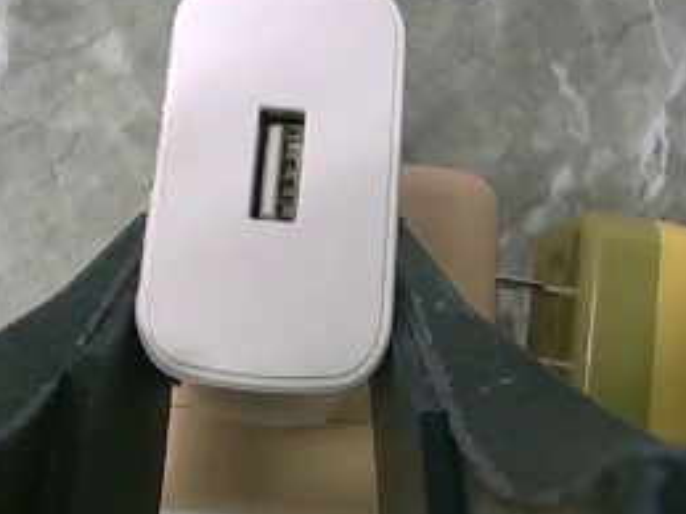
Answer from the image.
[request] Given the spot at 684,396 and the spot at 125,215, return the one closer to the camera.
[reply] the spot at 684,396
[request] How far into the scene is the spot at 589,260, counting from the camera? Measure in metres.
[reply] 0.185 m
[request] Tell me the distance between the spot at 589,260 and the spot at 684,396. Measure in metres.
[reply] 0.027 m
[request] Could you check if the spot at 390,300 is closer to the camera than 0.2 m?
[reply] yes
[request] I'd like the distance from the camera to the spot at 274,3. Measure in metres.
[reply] 0.116 m
